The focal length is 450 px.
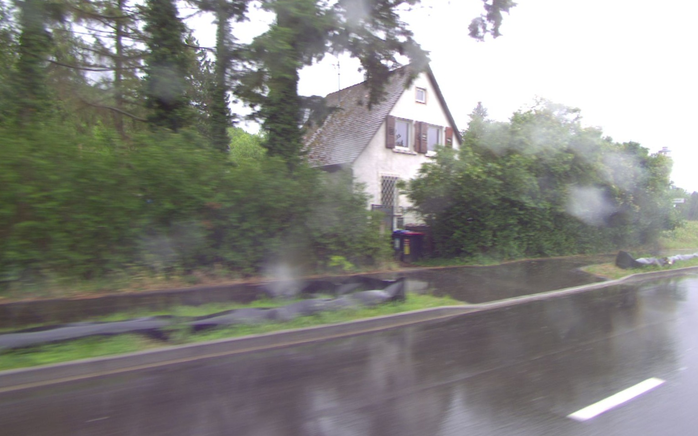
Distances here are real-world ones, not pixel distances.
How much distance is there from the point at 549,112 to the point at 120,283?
49.9ft

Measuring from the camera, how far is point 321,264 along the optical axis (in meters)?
11.0

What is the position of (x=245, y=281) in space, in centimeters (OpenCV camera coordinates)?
(-220, 129, 956)

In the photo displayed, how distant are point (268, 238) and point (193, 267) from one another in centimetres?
166

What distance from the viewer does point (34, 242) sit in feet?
25.0

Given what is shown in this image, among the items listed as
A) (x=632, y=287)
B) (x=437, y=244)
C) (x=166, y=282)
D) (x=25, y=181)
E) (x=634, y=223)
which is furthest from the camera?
(x=634, y=223)

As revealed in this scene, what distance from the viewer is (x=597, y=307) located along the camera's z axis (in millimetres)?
17705

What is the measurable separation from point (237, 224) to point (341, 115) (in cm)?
1506

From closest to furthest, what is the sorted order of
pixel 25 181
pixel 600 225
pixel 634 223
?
pixel 25 181, pixel 600 225, pixel 634 223

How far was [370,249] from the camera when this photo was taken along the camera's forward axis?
11.9 metres

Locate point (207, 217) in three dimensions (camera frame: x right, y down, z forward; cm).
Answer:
(-280, -2, 888)

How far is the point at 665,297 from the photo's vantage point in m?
20.2

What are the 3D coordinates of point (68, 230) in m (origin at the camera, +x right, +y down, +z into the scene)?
(-4.92, 0.21, 7.83)

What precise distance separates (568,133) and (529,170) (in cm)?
213

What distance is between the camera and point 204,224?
8.99 meters

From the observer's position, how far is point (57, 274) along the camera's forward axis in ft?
25.3

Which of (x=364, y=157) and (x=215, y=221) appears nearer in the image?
(x=215, y=221)

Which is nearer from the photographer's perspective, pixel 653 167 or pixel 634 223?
pixel 653 167

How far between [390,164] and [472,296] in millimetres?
8473

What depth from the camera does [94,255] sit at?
368 inches

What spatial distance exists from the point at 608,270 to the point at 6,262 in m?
13.5

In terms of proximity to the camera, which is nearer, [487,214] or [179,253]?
[179,253]

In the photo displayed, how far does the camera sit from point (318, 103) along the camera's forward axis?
12.9m
